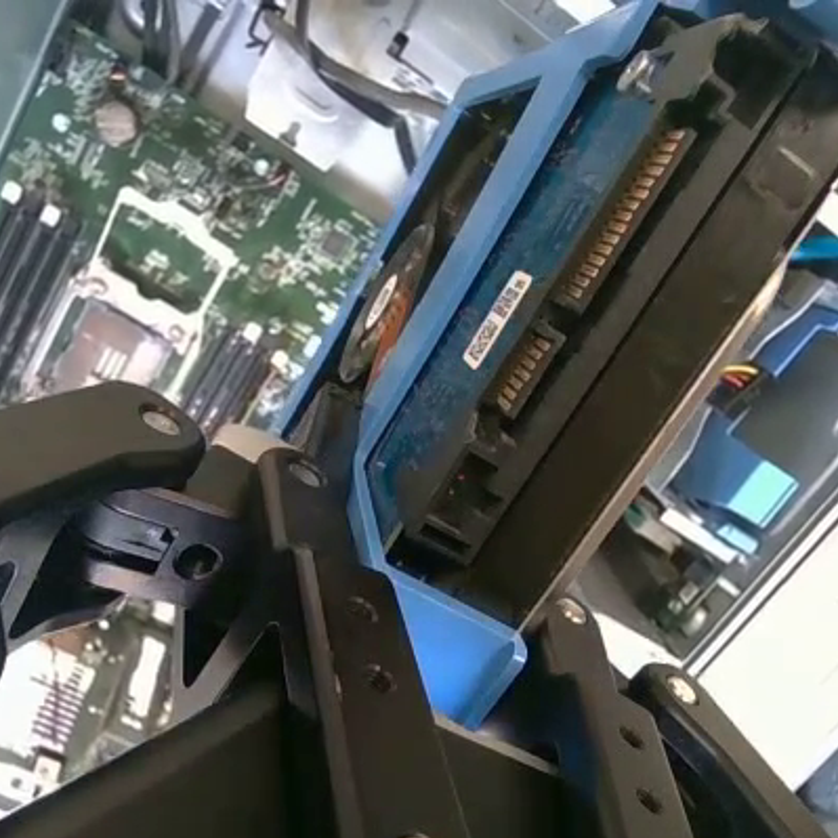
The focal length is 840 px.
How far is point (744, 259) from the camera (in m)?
0.106
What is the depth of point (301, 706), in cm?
8.1
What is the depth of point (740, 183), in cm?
10.4
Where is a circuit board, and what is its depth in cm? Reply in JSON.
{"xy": [299, 242], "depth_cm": 45.7}
